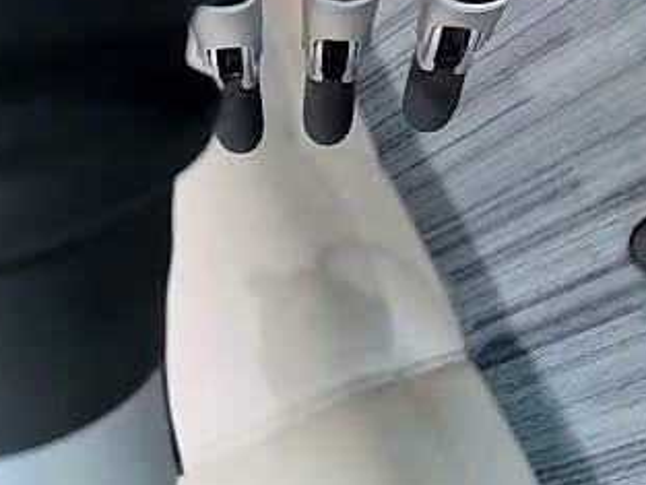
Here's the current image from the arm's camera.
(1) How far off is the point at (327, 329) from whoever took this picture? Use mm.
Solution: 376
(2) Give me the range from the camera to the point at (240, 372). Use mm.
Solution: 333
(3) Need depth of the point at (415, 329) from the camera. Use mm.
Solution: 483
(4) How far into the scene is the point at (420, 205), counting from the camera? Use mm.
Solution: 675
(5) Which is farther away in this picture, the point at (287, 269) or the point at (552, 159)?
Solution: point at (552, 159)
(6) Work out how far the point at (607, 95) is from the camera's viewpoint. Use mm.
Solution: 584
